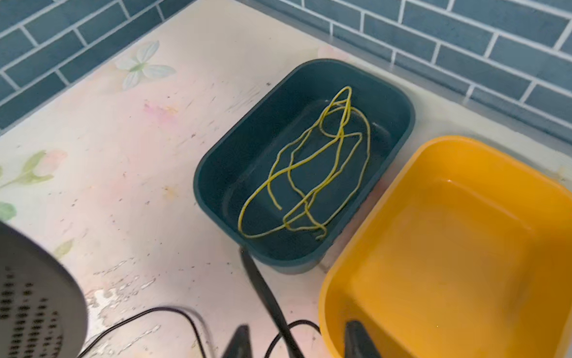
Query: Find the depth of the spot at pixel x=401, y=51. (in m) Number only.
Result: 0.493
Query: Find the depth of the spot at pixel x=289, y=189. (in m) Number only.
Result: 0.400
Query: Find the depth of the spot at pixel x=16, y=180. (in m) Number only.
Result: 0.459
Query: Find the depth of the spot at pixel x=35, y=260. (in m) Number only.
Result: 0.093
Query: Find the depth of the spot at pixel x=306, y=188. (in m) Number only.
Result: 0.397
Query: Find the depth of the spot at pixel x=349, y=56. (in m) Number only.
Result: 0.508
